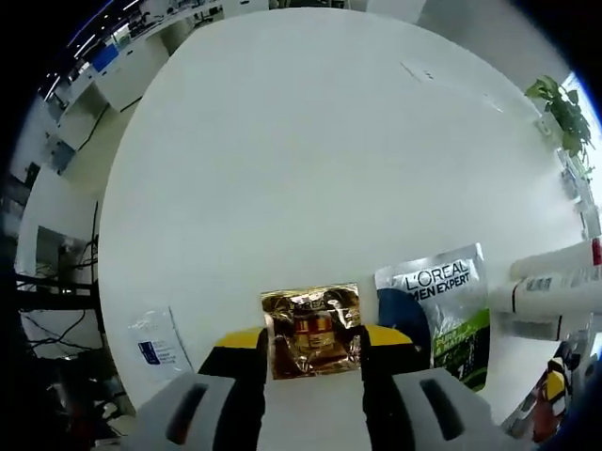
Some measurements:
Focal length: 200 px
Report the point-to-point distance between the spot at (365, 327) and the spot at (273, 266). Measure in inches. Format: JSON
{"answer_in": 2.8}
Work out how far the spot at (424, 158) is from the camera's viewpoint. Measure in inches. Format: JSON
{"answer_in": 6.1}
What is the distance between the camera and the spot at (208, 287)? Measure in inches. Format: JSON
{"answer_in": 4.9}
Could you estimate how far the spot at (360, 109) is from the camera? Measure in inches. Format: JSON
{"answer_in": 6.5}
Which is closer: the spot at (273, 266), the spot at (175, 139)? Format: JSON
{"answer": "spot at (273, 266)"}
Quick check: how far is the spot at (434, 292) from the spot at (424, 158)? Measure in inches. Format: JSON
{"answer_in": 4.8}
